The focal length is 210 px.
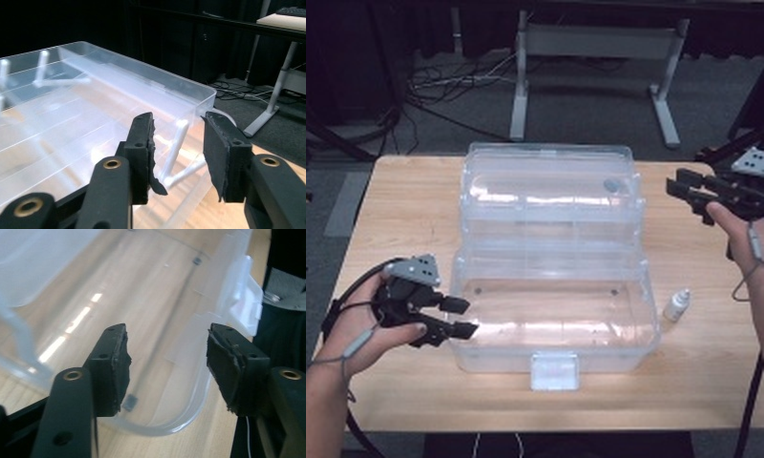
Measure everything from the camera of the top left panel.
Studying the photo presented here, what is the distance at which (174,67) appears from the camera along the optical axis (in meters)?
1.737

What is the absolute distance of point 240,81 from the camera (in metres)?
2.030

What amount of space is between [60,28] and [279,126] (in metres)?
1.565

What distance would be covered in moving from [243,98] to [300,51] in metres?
0.542

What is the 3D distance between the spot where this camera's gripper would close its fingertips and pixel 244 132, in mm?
1426

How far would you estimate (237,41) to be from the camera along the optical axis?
1.863m

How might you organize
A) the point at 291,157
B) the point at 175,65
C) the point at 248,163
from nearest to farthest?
the point at 248,163, the point at 291,157, the point at 175,65

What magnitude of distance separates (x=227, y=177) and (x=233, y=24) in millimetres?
1105

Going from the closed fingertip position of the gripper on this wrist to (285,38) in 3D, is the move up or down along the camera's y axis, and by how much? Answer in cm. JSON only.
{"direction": "up", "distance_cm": 34.0}

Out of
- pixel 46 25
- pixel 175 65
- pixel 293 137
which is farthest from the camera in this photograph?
pixel 175 65

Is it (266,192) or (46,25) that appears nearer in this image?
(266,192)

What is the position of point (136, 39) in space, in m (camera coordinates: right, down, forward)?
(-0.119, -0.545, 1.513)

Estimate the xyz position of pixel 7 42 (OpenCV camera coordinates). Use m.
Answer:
(-0.677, -0.336, 0.992)

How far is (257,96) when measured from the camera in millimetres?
1786

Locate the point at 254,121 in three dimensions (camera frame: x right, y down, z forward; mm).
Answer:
(740, 53, 1487)

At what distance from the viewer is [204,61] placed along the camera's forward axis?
1738mm

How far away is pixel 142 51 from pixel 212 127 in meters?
1.588

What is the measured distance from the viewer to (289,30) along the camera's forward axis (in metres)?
0.861

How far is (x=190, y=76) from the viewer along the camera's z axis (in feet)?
5.546

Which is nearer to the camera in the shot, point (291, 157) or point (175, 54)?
point (291, 157)

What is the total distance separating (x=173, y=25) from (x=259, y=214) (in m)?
1.642

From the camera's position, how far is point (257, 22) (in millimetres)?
996

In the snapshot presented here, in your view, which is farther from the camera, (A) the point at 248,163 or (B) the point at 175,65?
(B) the point at 175,65

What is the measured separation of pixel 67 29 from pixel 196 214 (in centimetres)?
119.3

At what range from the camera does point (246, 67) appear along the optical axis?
6.428 ft

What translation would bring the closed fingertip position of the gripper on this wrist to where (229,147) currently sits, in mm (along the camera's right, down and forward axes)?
(13, 5, -40)

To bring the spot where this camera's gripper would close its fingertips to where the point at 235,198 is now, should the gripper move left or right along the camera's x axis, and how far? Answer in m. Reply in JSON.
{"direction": "right", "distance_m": 0.017}
